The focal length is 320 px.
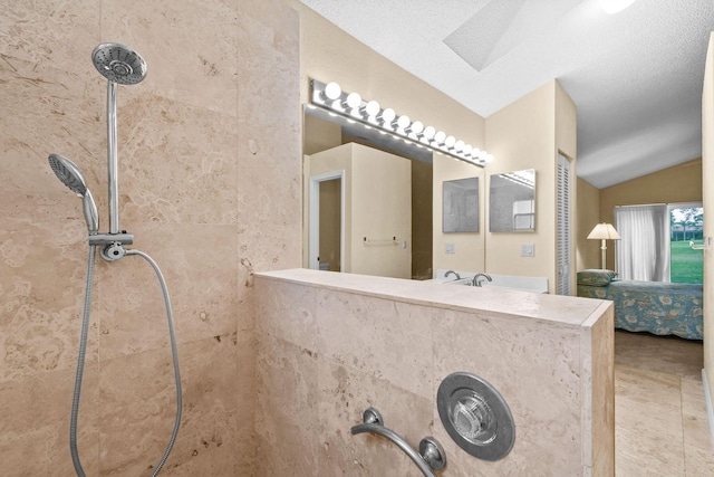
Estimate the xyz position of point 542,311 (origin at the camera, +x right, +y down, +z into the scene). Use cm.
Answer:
(34, 13, 59)

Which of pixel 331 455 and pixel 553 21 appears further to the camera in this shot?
pixel 553 21

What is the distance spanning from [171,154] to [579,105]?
9.55ft

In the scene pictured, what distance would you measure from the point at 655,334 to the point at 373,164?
391cm

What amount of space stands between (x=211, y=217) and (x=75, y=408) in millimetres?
609

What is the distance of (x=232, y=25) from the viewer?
1.14 meters

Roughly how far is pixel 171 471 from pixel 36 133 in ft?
3.44

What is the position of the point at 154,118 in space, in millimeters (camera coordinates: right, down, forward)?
(-617, -364, 988)

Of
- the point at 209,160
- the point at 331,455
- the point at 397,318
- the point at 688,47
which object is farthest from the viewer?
the point at 688,47

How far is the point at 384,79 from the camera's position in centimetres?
175

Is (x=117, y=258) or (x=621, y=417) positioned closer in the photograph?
(x=117, y=258)

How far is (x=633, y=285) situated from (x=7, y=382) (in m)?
5.04

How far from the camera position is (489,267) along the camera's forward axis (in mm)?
2100

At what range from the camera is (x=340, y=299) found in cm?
88

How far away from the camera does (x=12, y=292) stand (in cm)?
79

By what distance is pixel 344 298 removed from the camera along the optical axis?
87 centimetres

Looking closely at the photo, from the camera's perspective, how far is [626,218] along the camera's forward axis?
6.20 m

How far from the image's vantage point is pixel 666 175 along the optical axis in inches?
229

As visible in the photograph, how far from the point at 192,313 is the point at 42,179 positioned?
1.75ft

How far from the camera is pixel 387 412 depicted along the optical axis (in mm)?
789

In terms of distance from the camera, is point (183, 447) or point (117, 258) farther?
point (183, 447)

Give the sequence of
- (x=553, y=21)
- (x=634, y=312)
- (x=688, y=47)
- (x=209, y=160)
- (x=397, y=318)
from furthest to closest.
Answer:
(x=634, y=312) → (x=688, y=47) → (x=553, y=21) → (x=209, y=160) → (x=397, y=318)

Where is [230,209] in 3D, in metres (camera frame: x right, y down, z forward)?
(-0.45, -0.10, 1.15)
